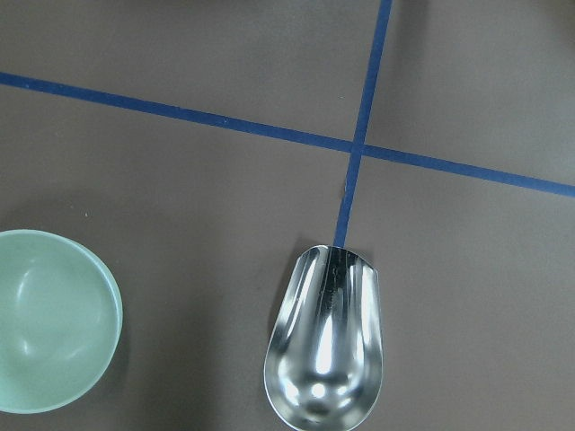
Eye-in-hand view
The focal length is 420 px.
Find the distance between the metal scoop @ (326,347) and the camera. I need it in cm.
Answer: It's about 34.3 cm away.
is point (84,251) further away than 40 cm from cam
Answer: No.
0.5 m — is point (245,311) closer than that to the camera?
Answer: Yes.
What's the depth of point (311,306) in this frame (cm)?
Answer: It's roughly 34.7 cm from the lens.
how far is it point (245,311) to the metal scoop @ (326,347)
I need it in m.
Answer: Around 0.077 m, point to point.
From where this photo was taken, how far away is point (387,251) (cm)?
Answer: Its depth is about 37.5 cm.
